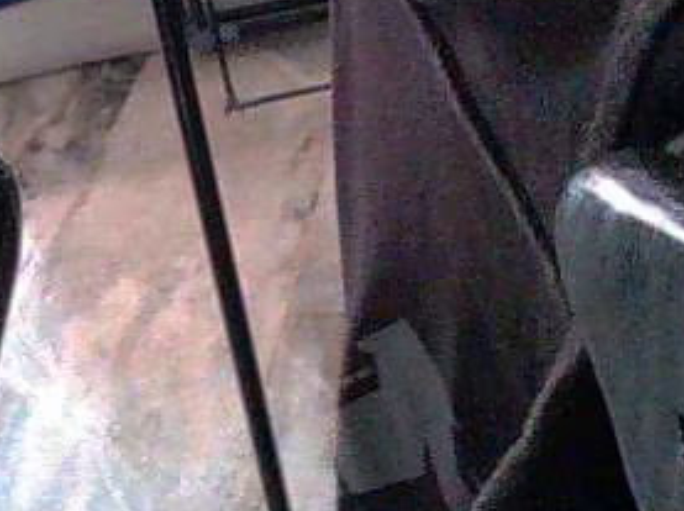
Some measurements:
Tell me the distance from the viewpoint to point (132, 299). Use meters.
0.94 meters

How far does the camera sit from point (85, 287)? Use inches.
38 inches

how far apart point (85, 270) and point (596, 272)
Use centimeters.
92 centimeters

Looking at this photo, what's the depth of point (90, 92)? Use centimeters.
116 centimeters

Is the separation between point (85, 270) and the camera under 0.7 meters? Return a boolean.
False

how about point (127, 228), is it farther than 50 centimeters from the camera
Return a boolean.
True

